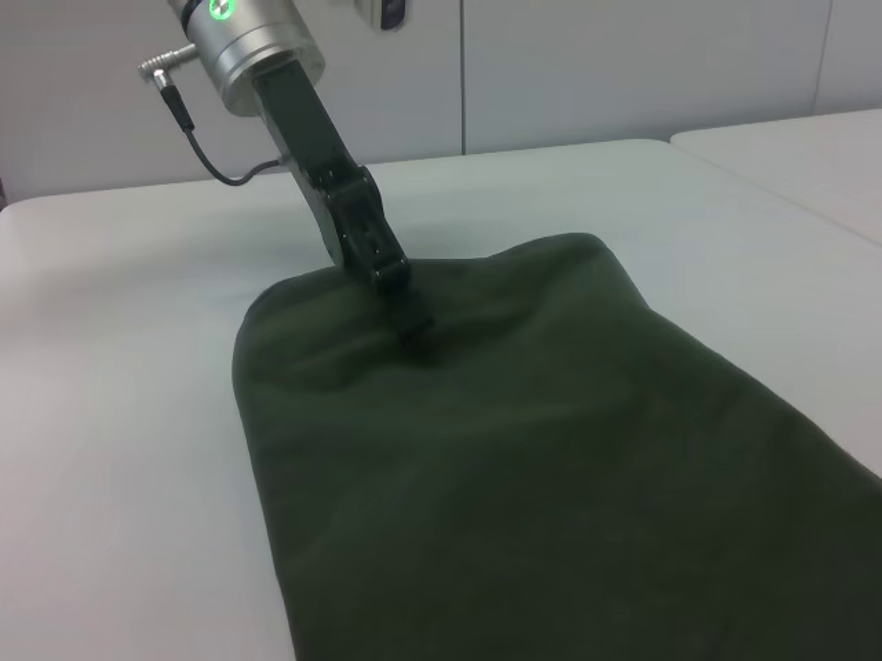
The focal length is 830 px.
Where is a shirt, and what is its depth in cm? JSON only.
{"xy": [553, 470], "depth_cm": 35.0}
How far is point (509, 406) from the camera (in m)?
0.395
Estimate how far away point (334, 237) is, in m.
0.479
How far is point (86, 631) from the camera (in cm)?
29.8
